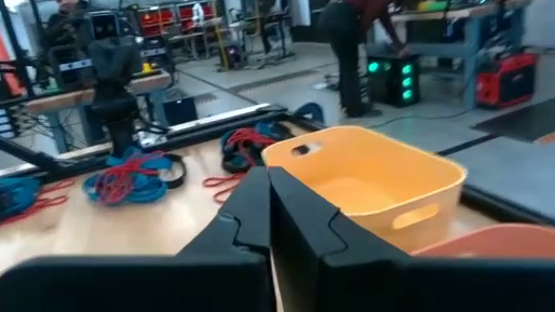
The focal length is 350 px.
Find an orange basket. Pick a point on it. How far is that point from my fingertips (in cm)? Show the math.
Where the fingertips would meet: at (262, 187), depth ~ 10.9 cm
Orange basket: at (392, 184), depth ~ 42.4 cm
Forward = object depth - fingertip depth = 42.4 - 10.9 = 31.5 cm
Right of the fingertips ~ 18.8 cm
Down from the fingertips ~ 5.1 cm
Straight-line distance = sqrt(forward**2 + right**2 + down**2) = sqrt(31.5**2 + 18.8**2 + 5.1**2) = 37.0 cm
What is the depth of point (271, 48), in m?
5.500
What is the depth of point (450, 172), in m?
0.340
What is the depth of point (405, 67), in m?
3.195
